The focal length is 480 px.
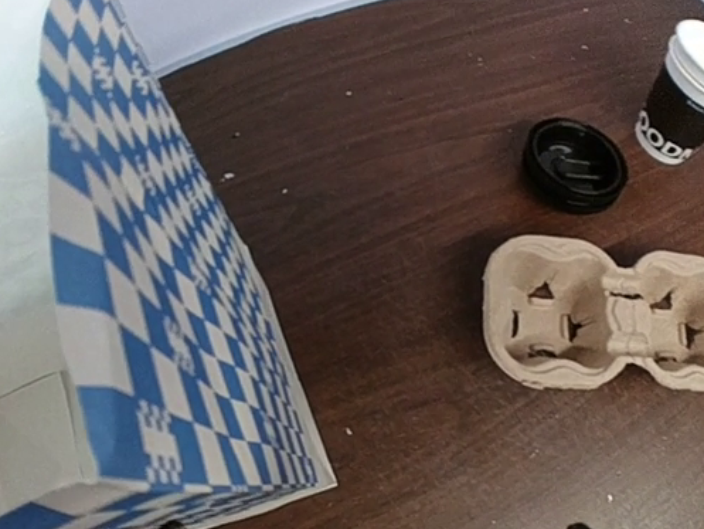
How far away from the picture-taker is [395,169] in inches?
15.61

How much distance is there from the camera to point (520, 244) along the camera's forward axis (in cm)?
31.3

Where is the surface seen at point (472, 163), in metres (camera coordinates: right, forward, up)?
(0.103, 0.396, 0.088)

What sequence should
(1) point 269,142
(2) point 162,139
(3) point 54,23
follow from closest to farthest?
(3) point 54,23 → (2) point 162,139 → (1) point 269,142

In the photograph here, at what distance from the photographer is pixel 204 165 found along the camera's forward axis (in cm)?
41.2

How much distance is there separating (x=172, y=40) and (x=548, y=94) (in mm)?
404

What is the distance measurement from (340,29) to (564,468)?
0.475m

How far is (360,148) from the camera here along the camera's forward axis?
409 millimetres

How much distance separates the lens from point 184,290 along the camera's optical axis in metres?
0.118

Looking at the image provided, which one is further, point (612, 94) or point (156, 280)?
point (612, 94)

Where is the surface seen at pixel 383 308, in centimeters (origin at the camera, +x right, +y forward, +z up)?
(2.3, 34.5, -3.2)

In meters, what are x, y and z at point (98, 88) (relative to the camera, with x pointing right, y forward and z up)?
(-0.061, 0.100, 0.044)

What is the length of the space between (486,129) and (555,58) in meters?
0.147

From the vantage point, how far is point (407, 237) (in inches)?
14.51

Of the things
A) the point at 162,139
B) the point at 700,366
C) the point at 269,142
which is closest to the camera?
the point at 162,139

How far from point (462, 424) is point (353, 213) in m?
0.183

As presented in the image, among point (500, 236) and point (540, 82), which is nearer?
point (500, 236)

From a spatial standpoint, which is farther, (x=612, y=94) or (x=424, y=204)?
(x=612, y=94)

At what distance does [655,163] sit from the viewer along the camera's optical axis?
392 mm

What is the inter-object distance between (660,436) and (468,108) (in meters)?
0.329

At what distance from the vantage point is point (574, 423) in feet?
0.985

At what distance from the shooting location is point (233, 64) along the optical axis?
471 mm

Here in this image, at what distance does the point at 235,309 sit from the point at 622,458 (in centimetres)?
29.0
